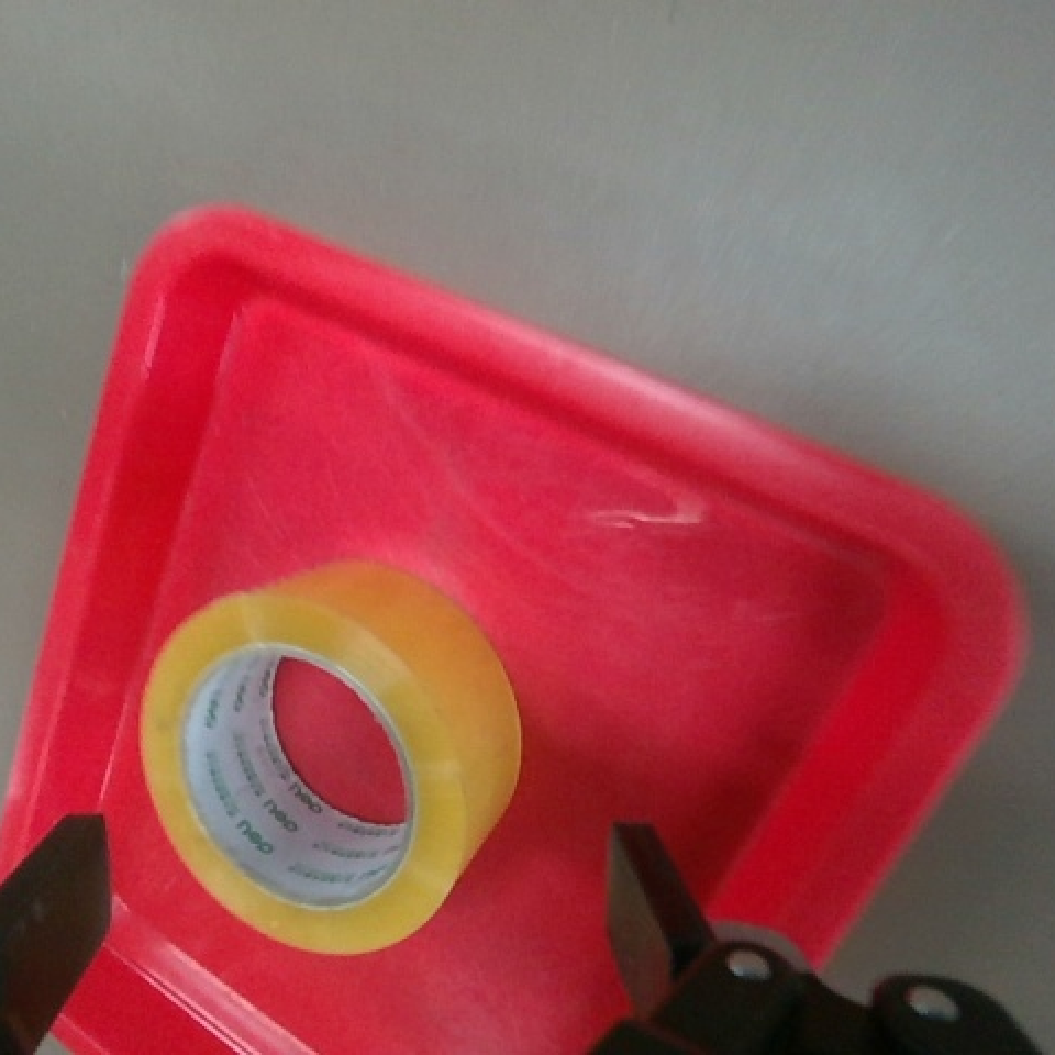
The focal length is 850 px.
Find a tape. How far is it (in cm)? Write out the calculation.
Location: (326, 880)
Opposite edges: (278, 584), (396, 938)
Size in the image = √((396 − 278)² + (938 − 584)²) = 373 px
True size ≈ 10.8 cm
Depth = focal length × true size / size in the image = 850 × 10.8 / 373 = 24.6 cm
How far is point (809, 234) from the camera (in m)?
0.218
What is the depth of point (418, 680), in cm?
23.2
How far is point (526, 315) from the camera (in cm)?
25.1
